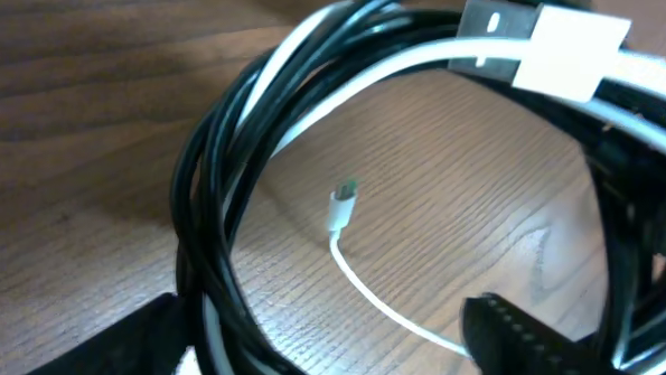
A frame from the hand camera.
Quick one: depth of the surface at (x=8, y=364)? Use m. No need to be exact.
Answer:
0.13m.
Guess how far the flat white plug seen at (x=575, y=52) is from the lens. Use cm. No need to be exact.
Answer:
7cm.
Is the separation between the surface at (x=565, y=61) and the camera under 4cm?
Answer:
No.
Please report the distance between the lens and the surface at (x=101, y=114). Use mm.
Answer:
145mm.
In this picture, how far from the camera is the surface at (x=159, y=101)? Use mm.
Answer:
156mm.
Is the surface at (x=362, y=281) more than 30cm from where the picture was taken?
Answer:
No.
